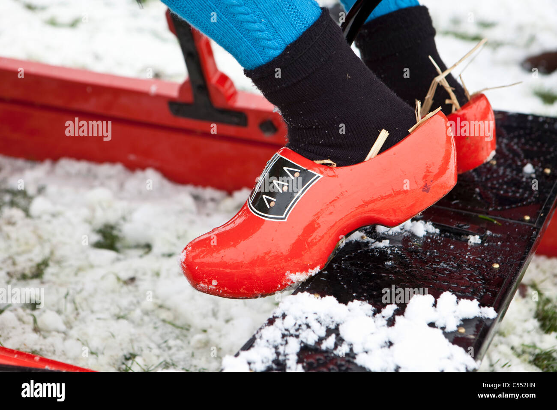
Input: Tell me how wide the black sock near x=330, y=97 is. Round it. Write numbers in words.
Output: ten centimetres
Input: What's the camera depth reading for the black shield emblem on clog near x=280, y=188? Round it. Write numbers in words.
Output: sixty-eight centimetres
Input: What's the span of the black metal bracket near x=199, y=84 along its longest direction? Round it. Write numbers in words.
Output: fifteen centimetres
